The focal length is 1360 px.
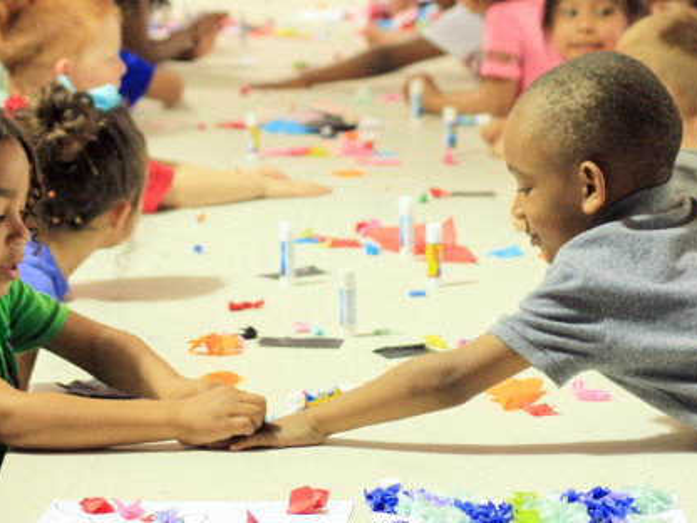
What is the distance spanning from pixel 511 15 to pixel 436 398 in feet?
8.35

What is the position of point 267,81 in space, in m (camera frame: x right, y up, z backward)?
(-0.28, 0.62, -4.71)

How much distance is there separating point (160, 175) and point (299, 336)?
3.36 ft

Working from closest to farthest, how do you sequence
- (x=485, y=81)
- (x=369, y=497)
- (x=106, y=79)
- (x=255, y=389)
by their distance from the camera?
(x=369, y=497) → (x=255, y=389) → (x=106, y=79) → (x=485, y=81)

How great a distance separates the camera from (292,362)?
2004 mm

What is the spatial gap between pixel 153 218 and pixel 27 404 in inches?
54.5

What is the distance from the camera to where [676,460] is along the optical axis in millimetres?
1622

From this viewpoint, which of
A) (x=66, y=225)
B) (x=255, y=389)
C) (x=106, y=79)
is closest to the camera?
(x=255, y=389)

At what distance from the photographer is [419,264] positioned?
2.55 metres

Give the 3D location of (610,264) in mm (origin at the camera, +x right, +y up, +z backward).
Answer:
(307, -3, -1597)

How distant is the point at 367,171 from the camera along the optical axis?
11.0ft

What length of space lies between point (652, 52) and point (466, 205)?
519mm

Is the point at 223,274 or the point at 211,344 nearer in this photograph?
the point at 211,344

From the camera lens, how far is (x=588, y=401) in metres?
1.84

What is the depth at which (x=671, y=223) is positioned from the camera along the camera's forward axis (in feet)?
5.35

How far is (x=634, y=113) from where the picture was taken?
163cm

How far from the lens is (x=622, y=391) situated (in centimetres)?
187

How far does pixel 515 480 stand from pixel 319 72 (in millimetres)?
3169

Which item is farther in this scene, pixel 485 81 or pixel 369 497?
pixel 485 81

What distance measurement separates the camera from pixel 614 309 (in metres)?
1.58

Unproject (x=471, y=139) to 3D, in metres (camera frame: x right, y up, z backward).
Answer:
(0.34, 0.33, -3.74)

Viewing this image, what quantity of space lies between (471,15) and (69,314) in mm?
2888

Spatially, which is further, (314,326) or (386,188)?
(386,188)
